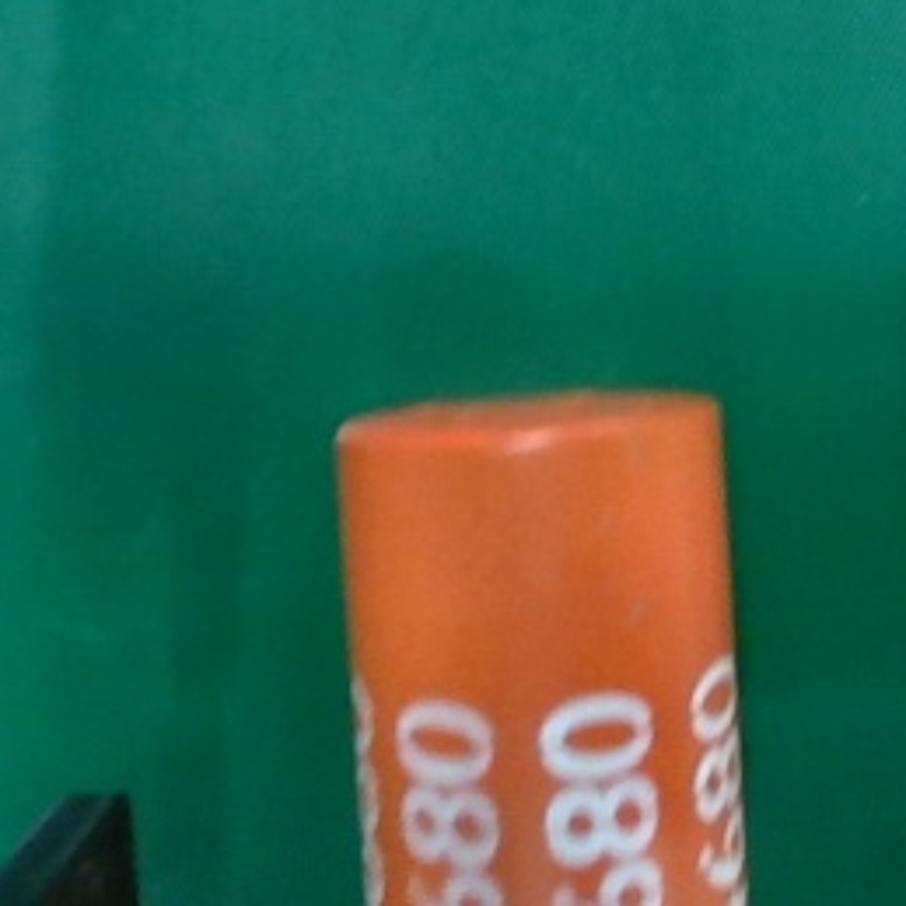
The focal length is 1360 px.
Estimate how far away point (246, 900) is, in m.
0.17
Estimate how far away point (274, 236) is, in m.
0.17
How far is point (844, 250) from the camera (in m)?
0.18
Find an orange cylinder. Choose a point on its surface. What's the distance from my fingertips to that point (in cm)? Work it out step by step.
Where the fingertips would meet: at (545, 818), depth ≈ 16.4 cm
Orange cylinder: at (536, 536), depth ≈ 13.5 cm
Ahead = object depth - fingertip depth = 13.5 - 16.4 = -2.9 cm
Right of the fingertips ≈ 0.1 cm
Down from the fingertips ≈ -3.9 cm
Straight-line distance = sqrt(ahead^2 + right^2 + down^2) = sqrt((-2.9)^2 + 0.1^2 + (-3.9)^2) = 4.9 cm
